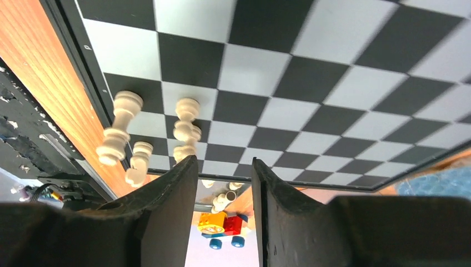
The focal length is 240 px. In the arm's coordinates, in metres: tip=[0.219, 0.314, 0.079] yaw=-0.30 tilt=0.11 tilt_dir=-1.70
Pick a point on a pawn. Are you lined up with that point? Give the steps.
Pawn: at (136, 172)
Where the gripper would land: (223, 110)
Error right in the picture ≈ -0.076 m
Error up in the picture ≈ -0.051 m
Picture right, in the arm's axes = (cos(yaw), sin(yaw)) = (cos(-0.30), sin(-0.30)) = (0.955, -0.296)
Picture up, in the arm's axes = (-sin(yaw), cos(yaw)) = (0.296, 0.955)
Move = error right × picture right + error up × picture up = -0.076 × (0.955, -0.296) + (-0.051) × (0.296, 0.955) = (-0.088, -0.026) m
Goal = tip + move = (0.219, 0.314) + (-0.088, -0.026) = (0.131, 0.288) m
Distance to move = √((-0.088)² + (-0.026)²) = 0.092 m
Lined up (within 0.02 m)? 0.092 ≥ 0.02, so no
